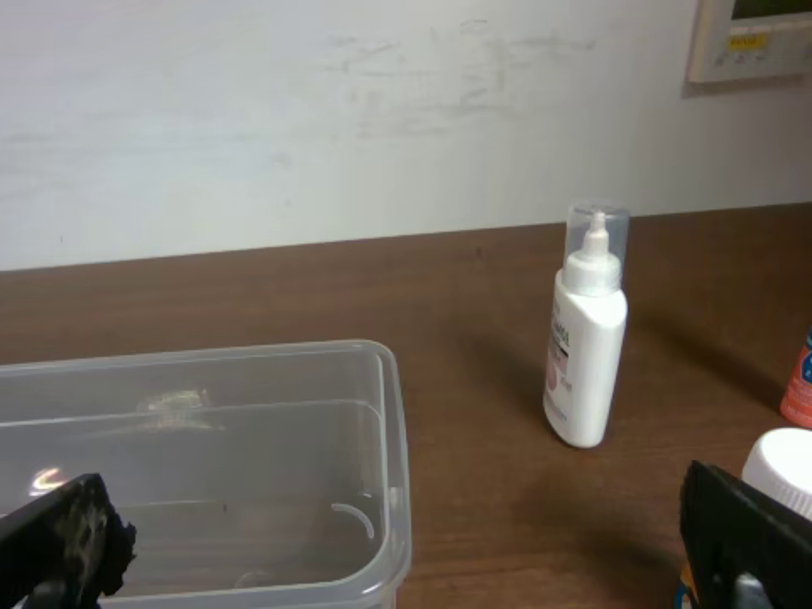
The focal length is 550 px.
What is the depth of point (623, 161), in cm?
59.3
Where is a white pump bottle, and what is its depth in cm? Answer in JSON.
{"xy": [591, 301], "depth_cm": 28.1}
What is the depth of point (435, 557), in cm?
27.3
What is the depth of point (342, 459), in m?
0.295
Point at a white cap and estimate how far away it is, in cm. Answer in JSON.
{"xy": [802, 466], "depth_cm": 16.7}
